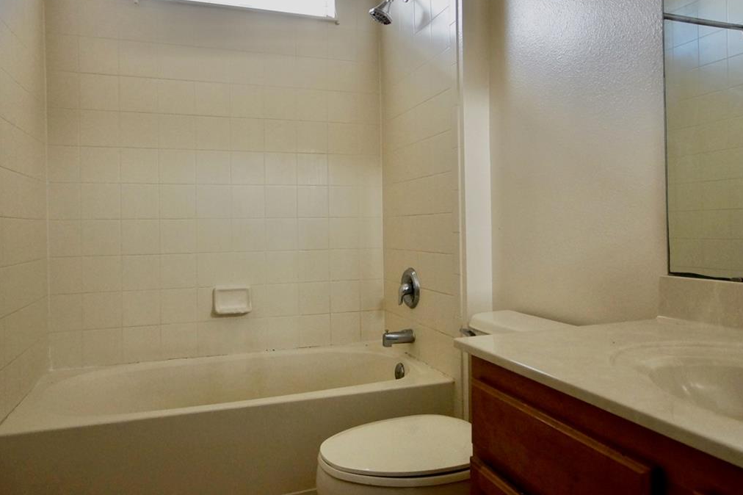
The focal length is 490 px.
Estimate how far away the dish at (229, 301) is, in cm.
224.2
